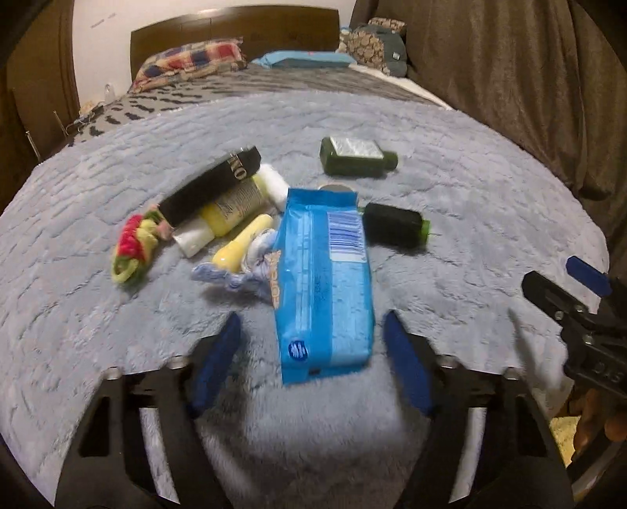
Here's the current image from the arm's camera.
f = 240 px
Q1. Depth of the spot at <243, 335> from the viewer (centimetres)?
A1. Somewhere near 12.4 cm.

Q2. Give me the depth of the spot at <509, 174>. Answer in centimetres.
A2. About 32.1 cm.

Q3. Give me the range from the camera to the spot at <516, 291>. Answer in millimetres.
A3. Depth: 143 mm.

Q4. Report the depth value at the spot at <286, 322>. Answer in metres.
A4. I'd say 0.102 m.

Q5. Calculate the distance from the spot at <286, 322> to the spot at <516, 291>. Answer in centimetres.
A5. I'd say 18.3 cm.

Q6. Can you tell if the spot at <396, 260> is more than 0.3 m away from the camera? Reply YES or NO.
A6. NO

